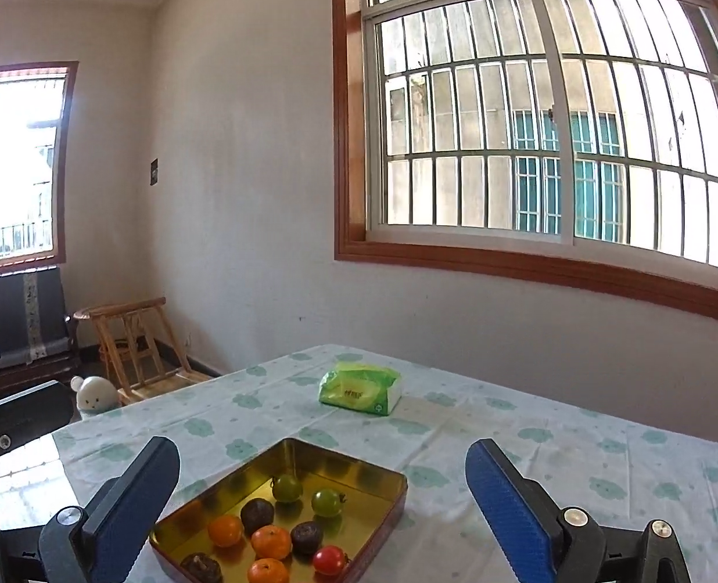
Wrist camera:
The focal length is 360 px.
(1) As seen in the photo, which lies farther from the camera: pixel (236, 172) or pixel (42, 405)?
Solution: Pixel (236, 172)
(2) Tell me how far into the scene pixel (191, 454) sits, measured from the camera. Round it.
Solution: 0.4 m
(3) Is pixel (509, 198) more in the foreground than pixel (103, 199)? Write 1 for yes and 0 for no.
Solution: 1
(4) Pixel (369, 136) is how far from the camera? Round it.
Solution: 1.3 m
(5) How far is it from pixel (42, 405) over to pixel (236, 172)? Round it.
Solution: 1.7 m
(6) Let me know the depth of pixel (72, 132). Round it.
Solution: 2.0 m
(7) Compute the norm of the vector from pixel (369, 136) to pixel (72, 132). Round it.
Solution: 2.6 m
(8) Q: distance between pixel (509, 198) and pixel (103, 199)? Round it.
Solution: 2.9 m
